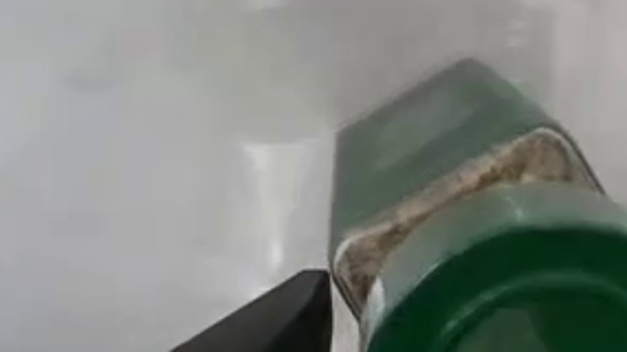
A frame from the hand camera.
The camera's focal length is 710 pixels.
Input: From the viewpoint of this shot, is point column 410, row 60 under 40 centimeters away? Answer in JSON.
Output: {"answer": true}
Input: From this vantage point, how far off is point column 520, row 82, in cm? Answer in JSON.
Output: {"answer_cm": 18.0}
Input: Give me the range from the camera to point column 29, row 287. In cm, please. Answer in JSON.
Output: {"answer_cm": 20.4}
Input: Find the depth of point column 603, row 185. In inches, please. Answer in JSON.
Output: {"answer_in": 7.4}
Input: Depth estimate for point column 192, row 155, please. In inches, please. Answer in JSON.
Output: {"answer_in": 7.5}
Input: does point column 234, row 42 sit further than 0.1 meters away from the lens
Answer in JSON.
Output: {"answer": true}
